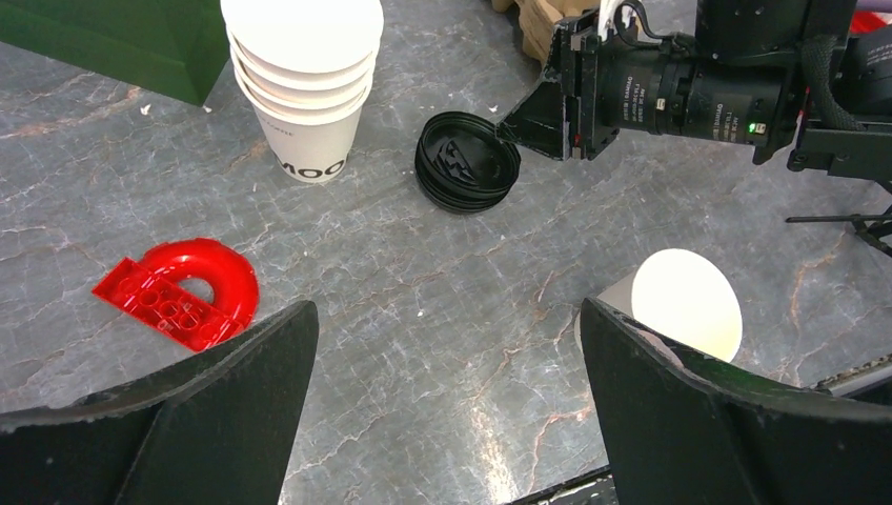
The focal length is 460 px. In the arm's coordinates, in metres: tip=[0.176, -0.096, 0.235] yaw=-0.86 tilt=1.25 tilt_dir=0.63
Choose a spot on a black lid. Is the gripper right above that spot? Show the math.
Black lid: pixel (466, 162)
Where the gripper would land: (381, 378)
Offset right in the picture ≈ 0.063 m
Offset up in the picture ≈ 0.181 m
Picture right, in the arm's axes = (cos(yaw), sin(yaw)) = (cos(-0.86), sin(-0.86)) = (0.652, -0.758)
Picture up, in the arm's axes = (-sin(yaw), cos(yaw)) = (0.758, 0.652)
Move = offset right × picture right + offset up × picture up = 0.063 × (0.652, -0.758) + 0.181 × (0.758, 0.652) = (0.178, 0.070) m
Target = tip + move = (0.176, -0.096) + (0.178, 0.070) = (0.354, -0.026) m
Length of the move = √(0.178² + 0.070²) = 0.191 m
Lined up (within 0.02 m)? 0.191 ≥ 0.02, so no
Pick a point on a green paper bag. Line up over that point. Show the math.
Green paper bag: pixel (153, 42)
Where the gripper would land: (381, 378)
Offset right in the picture ≈ -0.184 m
Offset up in the picture ≈ 0.228 m
Picture right, in the arm's axes = (cos(yaw), sin(yaw)) = (cos(-0.86), sin(-0.86)) = (0.652, -0.758)
Picture up, in the arm's axes = (-sin(yaw), cos(yaw)) = (0.758, 0.652)
Move = offset right × picture right + offset up × picture up = -0.184 × (0.652, -0.758) + 0.228 × (0.758, 0.652) = (0.053, 0.288) m
Target = tip + move = (0.176, -0.096) + (0.053, 0.288) = (0.229, 0.192) m
Length of the move = √(0.053² + 0.288²) = 0.293 m
Lined up before the move (within 0.02 m)? 0.293 ≥ 0.02, so no
